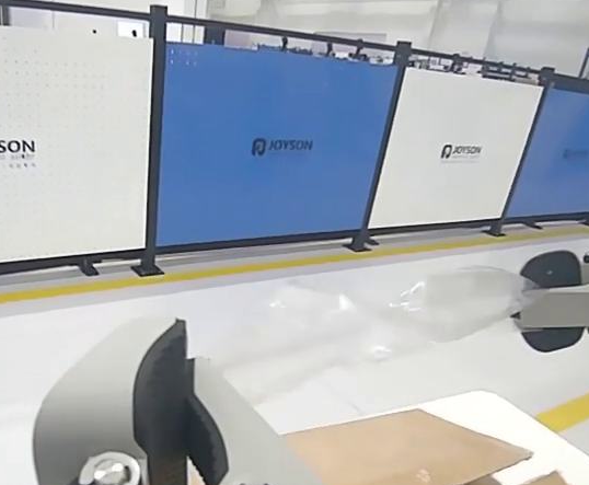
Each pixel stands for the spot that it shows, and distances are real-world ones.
How far is point (439, 81) to point (119, 218)?
approx. 1.93 m
How far is point (530, 384) to point (270, 145)?
approx. 1.58 m
How far is point (6, 92) to point (273, 408)?
approx. 1.55 m
Estimate how far from the lens point (530, 384) is.
approx. 2.19 m
Please tell me the depth of point (6, 92) as seen from the camera.
approx. 1.95 m
i need the depth for point (270, 145)
approx. 2.79 m
Distance from camera: which is greater, point (119, 218) or point (439, 81)?
point (439, 81)
